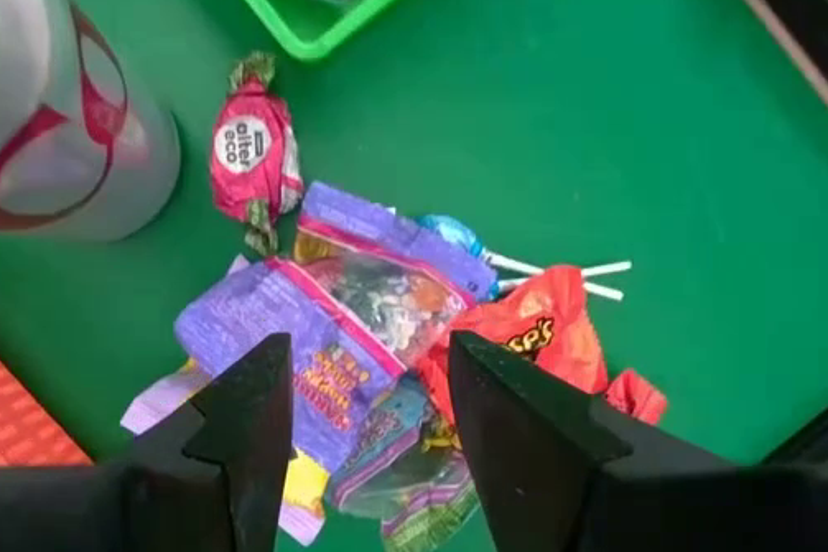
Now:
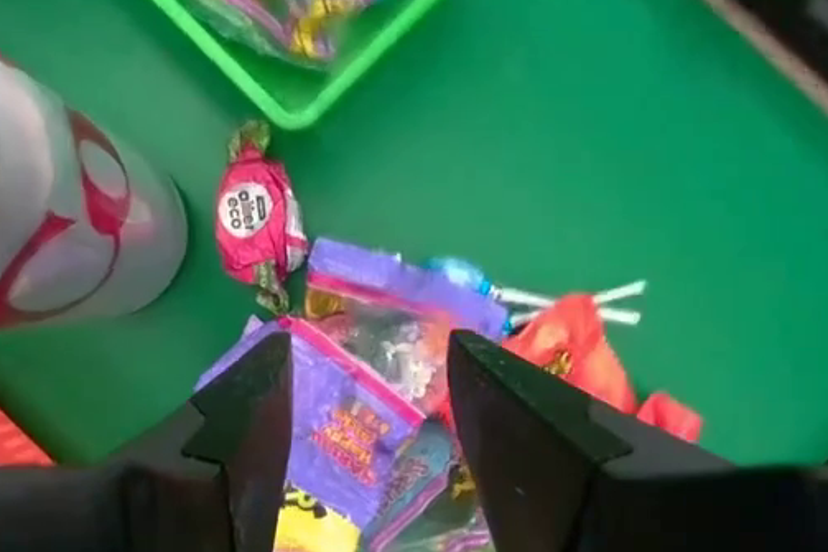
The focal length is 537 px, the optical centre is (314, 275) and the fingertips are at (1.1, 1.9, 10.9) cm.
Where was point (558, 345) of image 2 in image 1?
[542, 313]
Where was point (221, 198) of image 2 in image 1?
[218, 130]
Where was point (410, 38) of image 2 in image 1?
out of view
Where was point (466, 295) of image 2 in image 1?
[457, 255]
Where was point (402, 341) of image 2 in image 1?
[389, 293]
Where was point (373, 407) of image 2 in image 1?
[355, 355]
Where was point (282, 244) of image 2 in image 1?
[277, 184]
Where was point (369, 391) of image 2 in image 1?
[352, 338]
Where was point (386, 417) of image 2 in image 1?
[366, 366]
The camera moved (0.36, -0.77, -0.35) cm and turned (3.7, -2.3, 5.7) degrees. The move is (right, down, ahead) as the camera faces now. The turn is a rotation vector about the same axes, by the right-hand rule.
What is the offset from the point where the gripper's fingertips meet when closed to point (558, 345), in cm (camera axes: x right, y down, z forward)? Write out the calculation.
Same point in image 1: (542, 313)
Lens distortion: small
With the camera's turn undone = (542, 313) rotated by (-3.7, 2.3, -5.7) degrees = (574, 324)
Shift in y = 324 - 345 = -21 px
Pixels from centre = 324 - 275 = 49 px
Depth = (focal length · move down - pixels from centre · move ahead) / shift = (537 · (-0.77) - 49 · (-0.35)) / (-21) = (-413.49 - (-17.15)) / (-21) = -396.34 / (-21) = 18.9 cm
Right of the camera = (x - centre x) · depth / focal length = (558 - 314) · 18.9 / 537 = 8.6 cm
Down from the camera = (y - centre y) · depth / focal length = (345 - 275) · 18.9 / 537 = 2.5 cm
From the fingertips = (right, down, depth) - fingertips = (8.6, 2.5, 18.9) - (1.1, 1.9, 10.9) = (7.5, 0.6, 8.0) cm
Between the fingers? no
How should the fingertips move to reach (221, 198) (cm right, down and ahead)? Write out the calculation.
Same point in image 1: (218, 130)
Lens distortion: small
With the camera's turn undone = (218, 130) rotated by (-3.7, 2.3, -5.7) degrees = (229, 176)
Shift in y = 176 - 198 = -22 px
Pixels from centre = 176 - 275 = -99 px
Depth = (focal length · move down - pixels from centre · move ahead) / shift = (537 · (-0.77) - (-99) · (-0.35)) / (-22) = (-413.49 - 34.65) / (-22) = -448.14 / (-22) = 20.4 cm
Right of the camera = (x - centre x) · depth / focal length = (221 - 314) · 20.4 / 537 = -3.5 cm
Down from the camera = (y - centre y) · depth / focal length = (198 - 275) · 20.4 / 537 = -2.9 cm
From the fingertips = (right, down, depth) - fingertips = (-3.5, -2.9, 20.4) - (1.1, 1.9, 10.9) = (-4.6, -4.8, 9.5) cm
Between the fingers? no
